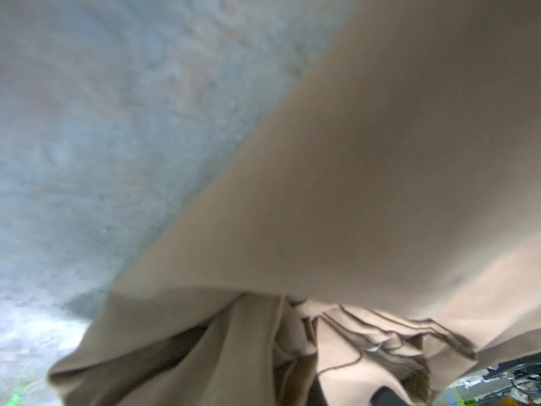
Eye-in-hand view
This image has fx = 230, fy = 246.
The camera is separated from the spot at pixel (306, 340) by 8 cm.
The camera's distance to the spot at pixel (301, 334) comes out to 8 cm.
Seen from the camera, the spot at pixel (277, 390) lies at a depth of 6 cm.
The depth of the spot at pixel (41, 332) is 8 cm.
The camera sees the spot at pixel (536, 259) at a depth of 8 cm.
